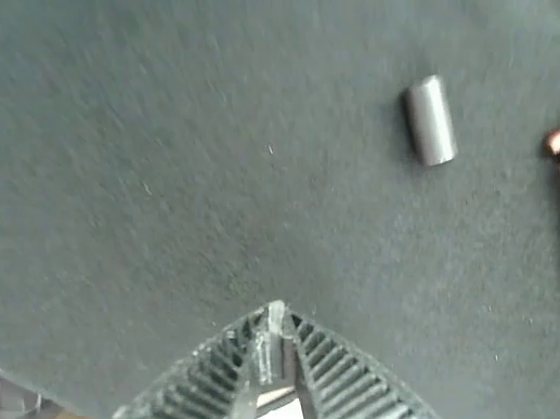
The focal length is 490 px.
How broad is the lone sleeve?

About 2 centimetres.

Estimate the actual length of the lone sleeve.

About 4 centimetres.

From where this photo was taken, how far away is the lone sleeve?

About 22 centimetres.

